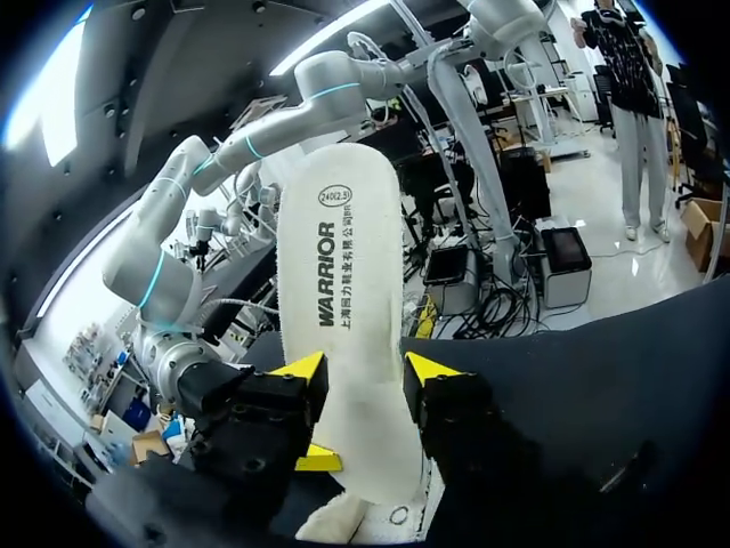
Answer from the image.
Query: What's the camera depth reading for the spot at (422,303), in centimetres? Reply in plain English.
Result: Looks like 147.6 cm.
Query: From this vantage point, how far off is the spot at (461,216), in centimetres? Reply in plain English.
Result: It's roughly 104.3 cm from the lens.
Query: Please determine how far apart the spot at (463,248) and the spot at (422,303) are. (Unit: centimetres) Reply in plain English.
Result: About 48.3 cm, straight-line.
Query: What's the camera's distance to the spot at (256,240), in centimetres? Reply in plain English.
Result: Depth: 181.1 cm.
Query: From the viewpoint of this shot, is the spot at (511,125) under 200 cm away? Write 1 for yes and 0 for no.
Result: 0
Query: What's the distance to the spot at (455,287) from the camera position, in centimetres? Reply in plain English.
Result: I'd estimate 101.4 cm.
Query: Roughly how far is the spot at (461,216) from the spot at (508,362) in the actual scene, in centimetres? Reply in plain English.
Result: Estimated: 91.4 cm.
Query: How far are the spot at (256,240) and the spot at (511,125) from each other, in centimetres? Reply in plain English.
Result: My estimate is 465.3 cm.
